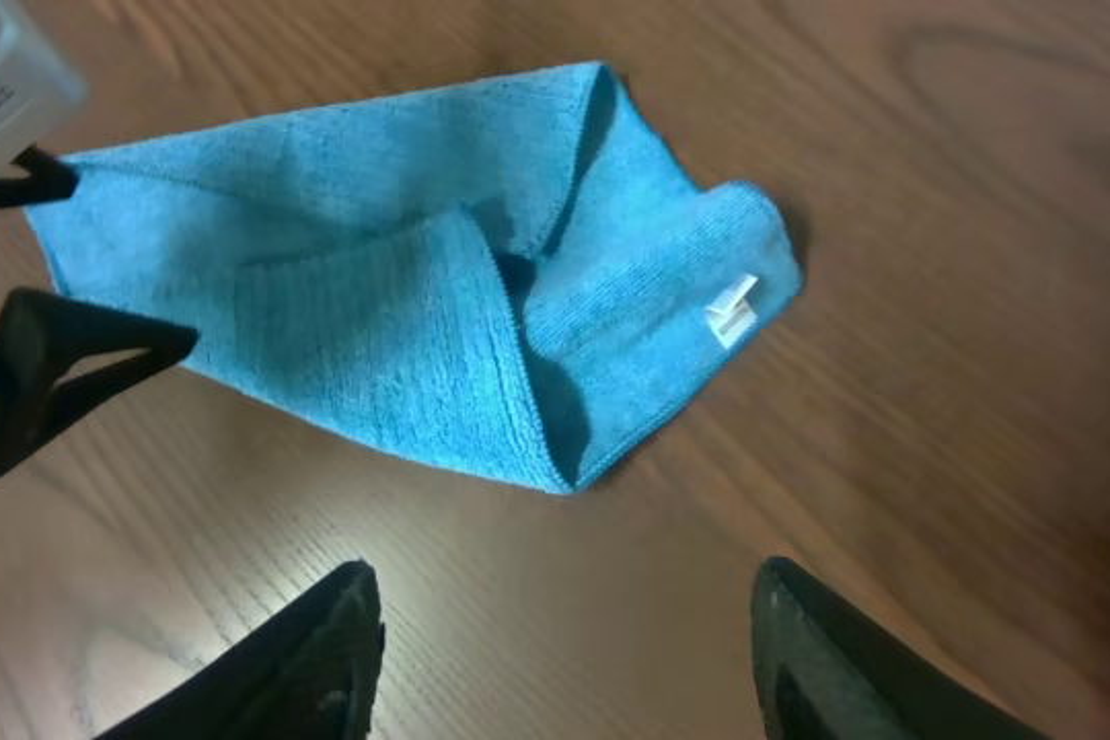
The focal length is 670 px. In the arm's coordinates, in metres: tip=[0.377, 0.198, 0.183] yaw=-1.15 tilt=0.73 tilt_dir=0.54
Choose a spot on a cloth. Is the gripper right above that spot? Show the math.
Cloth: pixel (442, 257)
Spot straight below the gripper: (606, 583)
Offset right in the picture ≈ -0.072 m
Offset up in the picture ≈ 0.141 m
Picture right, in the arm's axes = (cos(yaw), sin(yaw)) = (cos(-1.15), sin(-1.15)) = (0.408, -0.913)
Picture up, in the arm's axes = (-sin(yaw), cos(yaw)) = (0.913, 0.408)
Move = offset right * picture right + offset up * picture up = -0.072 * (0.408, -0.913) + 0.141 * (0.913, 0.408) = (0.099, 0.123) m
Goal = tip + move = (0.377, 0.198) + (0.099, 0.123) = (0.476, 0.321) m
Distance to move = sqrt(0.099^2 + 0.123^2) = 0.158 m
Lined up (within 0.02 m)? 0.158 >= 0.02, so no
